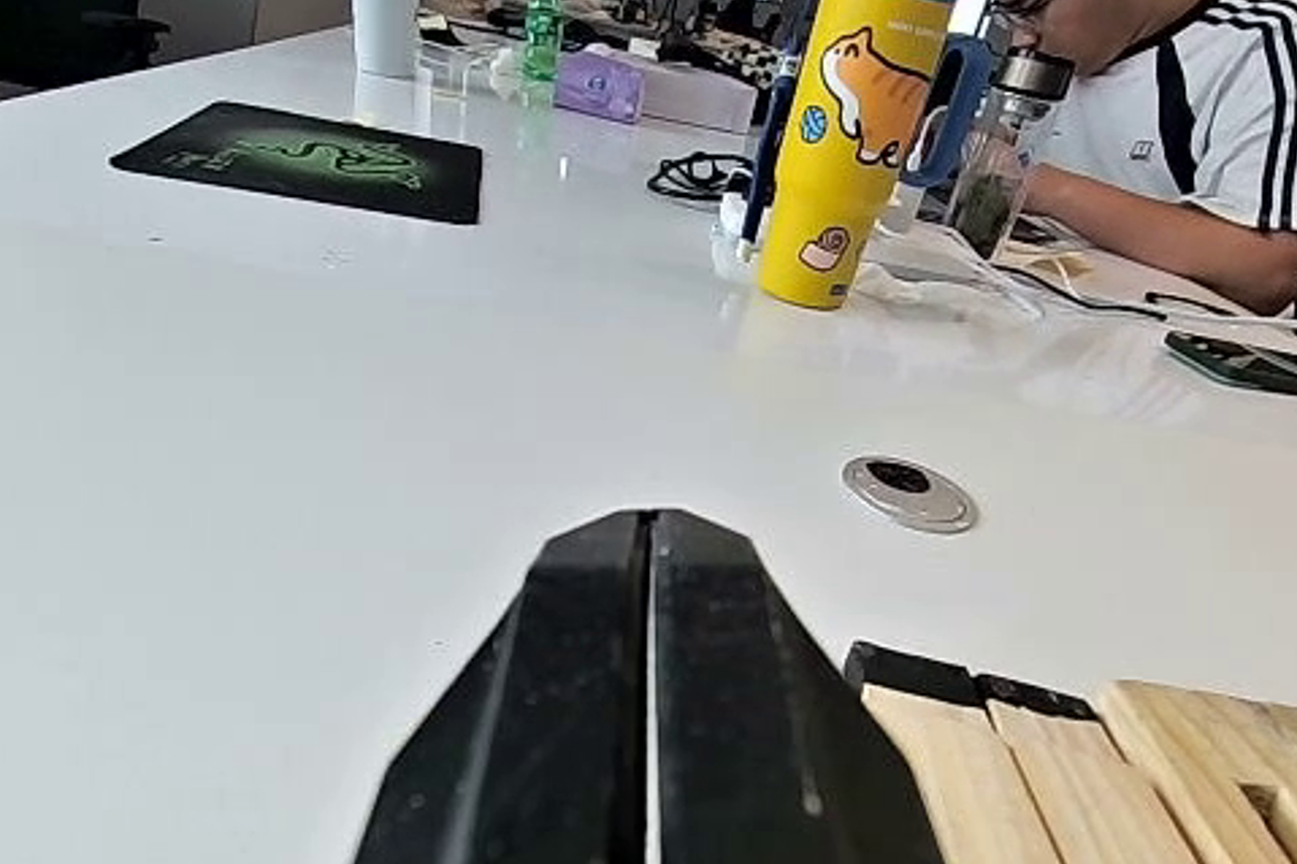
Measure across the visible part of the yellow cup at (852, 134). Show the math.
Actual size ≈ 8.0 cm
Endpoints: (789, 121), (908, 147)
Apparent size = √((908 - 789)² + (147 - 121)²) = 122 px
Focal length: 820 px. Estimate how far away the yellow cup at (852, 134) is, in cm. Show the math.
Depth = focal length · actual size / apparent size = 820 · 8.0 / 122 = 53.8 cm
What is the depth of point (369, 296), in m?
0.443
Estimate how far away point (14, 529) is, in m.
0.239
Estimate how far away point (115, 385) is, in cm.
31.7
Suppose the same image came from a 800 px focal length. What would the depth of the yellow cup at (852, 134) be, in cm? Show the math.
Depth = focal length · actual size / apparent size = 800 · 8.0 / 122 = 52.5 cm
